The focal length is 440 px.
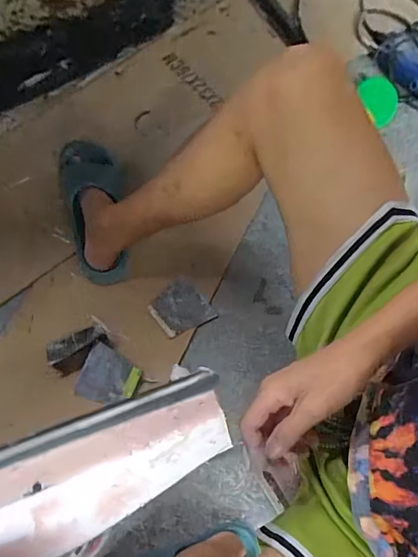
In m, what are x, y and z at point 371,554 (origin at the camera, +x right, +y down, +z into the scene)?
(0.146, 0.250, 0.348)

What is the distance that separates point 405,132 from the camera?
1.059 meters

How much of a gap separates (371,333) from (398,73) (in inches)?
35.70

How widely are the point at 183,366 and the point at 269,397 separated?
0.425m

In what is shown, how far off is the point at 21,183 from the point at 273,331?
59.0cm

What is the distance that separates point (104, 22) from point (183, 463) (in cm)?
110.3

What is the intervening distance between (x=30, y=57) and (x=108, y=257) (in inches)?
22.87

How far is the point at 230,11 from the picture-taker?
3.861ft

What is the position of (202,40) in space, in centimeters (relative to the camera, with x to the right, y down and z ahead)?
(-2.6, -47.6, 113.4)

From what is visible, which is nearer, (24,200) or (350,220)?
(350,220)

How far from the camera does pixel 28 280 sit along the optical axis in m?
0.832

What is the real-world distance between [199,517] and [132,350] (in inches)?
12.44

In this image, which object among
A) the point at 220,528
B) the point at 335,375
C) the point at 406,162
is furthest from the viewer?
the point at 406,162

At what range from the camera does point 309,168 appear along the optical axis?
1.754 ft

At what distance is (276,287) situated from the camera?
85.4 centimetres

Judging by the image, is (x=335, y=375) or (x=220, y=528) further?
(x=220, y=528)

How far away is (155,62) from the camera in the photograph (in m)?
1.088

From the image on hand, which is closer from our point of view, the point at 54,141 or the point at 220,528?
the point at 220,528

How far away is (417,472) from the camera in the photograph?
31.5 centimetres

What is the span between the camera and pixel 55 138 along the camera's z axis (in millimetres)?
1037

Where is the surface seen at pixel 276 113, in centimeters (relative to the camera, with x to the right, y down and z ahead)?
(6.6, -15.5, 53.1)

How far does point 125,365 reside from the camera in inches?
29.77

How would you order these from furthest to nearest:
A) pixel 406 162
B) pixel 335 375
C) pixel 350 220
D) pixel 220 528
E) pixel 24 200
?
pixel 406 162 > pixel 24 200 > pixel 220 528 > pixel 350 220 > pixel 335 375
